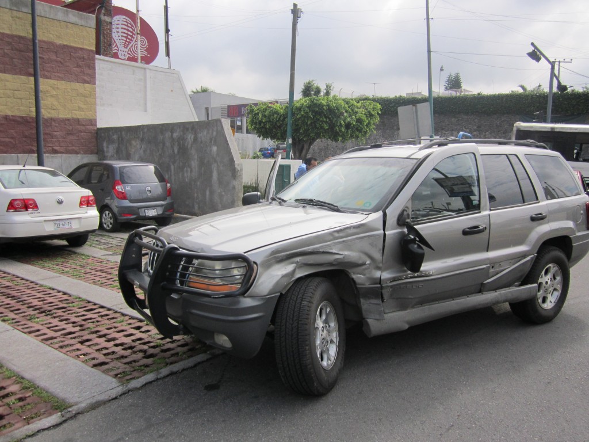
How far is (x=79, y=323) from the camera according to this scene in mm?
5207

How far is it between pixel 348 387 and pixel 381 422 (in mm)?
517

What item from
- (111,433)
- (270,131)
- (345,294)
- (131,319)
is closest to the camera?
(111,433)

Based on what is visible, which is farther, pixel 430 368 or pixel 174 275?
pixel 430 368

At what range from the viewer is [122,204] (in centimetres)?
1079

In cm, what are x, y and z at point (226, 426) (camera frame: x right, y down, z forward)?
(-43, 131, 330)

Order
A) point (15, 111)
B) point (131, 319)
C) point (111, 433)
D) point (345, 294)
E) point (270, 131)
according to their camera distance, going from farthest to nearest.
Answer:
1. point (270, 131)
2. point (15, 111)
3. point (131, 319)
4. point (345, 294)
5. point (111, 433)

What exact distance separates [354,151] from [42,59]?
1237cm

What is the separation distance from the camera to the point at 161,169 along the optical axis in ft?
43.7

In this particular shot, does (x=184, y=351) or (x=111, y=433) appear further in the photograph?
(x=184, y=351)

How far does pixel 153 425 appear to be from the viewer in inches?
131

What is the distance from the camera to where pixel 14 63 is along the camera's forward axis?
1382cm

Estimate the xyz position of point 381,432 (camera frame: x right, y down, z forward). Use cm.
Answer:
(54, 132, 323)

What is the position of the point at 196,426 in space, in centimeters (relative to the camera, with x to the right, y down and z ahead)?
(-63, 131, 331)

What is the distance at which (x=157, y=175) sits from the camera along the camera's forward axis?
11.6 metres

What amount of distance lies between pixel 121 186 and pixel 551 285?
848 centimetres

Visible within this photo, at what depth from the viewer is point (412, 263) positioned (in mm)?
3992

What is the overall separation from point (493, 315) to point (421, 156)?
2.25 meters

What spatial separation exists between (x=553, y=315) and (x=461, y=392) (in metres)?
2.19

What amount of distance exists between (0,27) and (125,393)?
13333 millimetres

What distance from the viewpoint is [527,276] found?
513 cm

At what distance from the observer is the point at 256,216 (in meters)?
4.27

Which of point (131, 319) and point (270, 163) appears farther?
point (270, 163)
